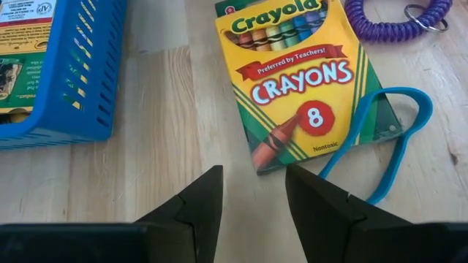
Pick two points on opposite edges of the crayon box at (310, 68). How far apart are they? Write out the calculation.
Physical size ≈ 7.0 cm
Opposite edges: (234, 90), (365, 54)
Apparent size = sqrt((365 - 234)^2 + (90 - 54)^2) = 136 px
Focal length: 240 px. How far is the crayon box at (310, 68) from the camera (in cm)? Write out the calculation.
Depth = focal length * physical size / apparent size = 240 * 7.0 / 136 = 12.4 cm
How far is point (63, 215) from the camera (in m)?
0.129
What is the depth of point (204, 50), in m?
0.150
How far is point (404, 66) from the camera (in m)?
0.128
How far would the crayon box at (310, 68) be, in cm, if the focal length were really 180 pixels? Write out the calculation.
Depth = focal length * physical size / apparent size = 180 * 7.0 / 136 = 9.3 cm
